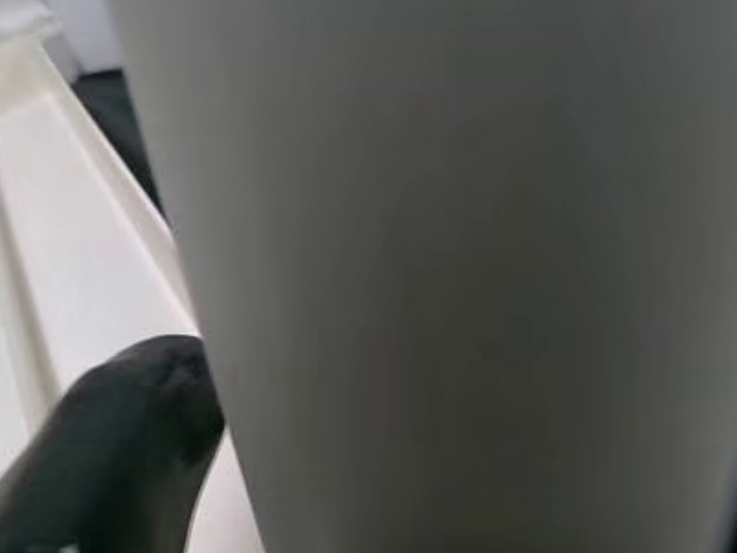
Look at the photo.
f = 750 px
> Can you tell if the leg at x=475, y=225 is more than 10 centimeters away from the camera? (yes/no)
No
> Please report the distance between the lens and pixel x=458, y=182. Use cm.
5.9
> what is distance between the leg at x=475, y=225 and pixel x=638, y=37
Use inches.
0.8
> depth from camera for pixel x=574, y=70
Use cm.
6.0
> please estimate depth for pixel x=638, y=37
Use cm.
6.2
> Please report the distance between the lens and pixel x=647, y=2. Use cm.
6.2
